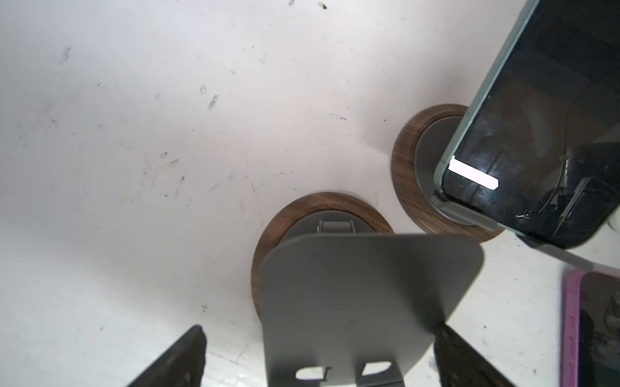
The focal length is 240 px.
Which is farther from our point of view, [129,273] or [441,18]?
[441,18]

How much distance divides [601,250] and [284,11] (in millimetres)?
282

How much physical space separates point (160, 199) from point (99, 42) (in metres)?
0.112

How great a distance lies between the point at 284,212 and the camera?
0.151 m

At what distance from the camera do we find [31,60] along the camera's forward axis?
165 mm

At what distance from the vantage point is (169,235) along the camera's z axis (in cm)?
15.0

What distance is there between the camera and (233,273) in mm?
148

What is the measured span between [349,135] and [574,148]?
0.111 metres

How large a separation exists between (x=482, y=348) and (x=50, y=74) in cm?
32.0

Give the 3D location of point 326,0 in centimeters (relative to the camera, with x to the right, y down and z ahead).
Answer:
(1.3, -14.0, 19.1)

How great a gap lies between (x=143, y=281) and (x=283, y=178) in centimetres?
9.9

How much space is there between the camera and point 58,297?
139mm

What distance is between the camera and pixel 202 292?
145mm

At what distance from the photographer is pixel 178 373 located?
77 millimetres

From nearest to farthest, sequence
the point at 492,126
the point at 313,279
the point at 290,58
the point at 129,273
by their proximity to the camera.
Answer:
the point at 313,279 → the point at 492,126 → the point at 129,273 → the point at 290,58

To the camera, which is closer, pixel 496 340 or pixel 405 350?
pixel 405 350

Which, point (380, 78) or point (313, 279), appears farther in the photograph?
point (380, 78)

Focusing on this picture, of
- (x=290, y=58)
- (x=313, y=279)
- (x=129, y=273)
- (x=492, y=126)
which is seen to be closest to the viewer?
(x=313, y=279)

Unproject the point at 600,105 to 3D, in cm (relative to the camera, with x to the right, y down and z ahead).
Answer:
(10.8, -3.1, 8.8)

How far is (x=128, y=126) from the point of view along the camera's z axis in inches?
6.33

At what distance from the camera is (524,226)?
10.5cm

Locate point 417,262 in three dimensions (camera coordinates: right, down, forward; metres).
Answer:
(0.031, 0.019, 0.069)

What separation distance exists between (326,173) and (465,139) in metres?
0.084
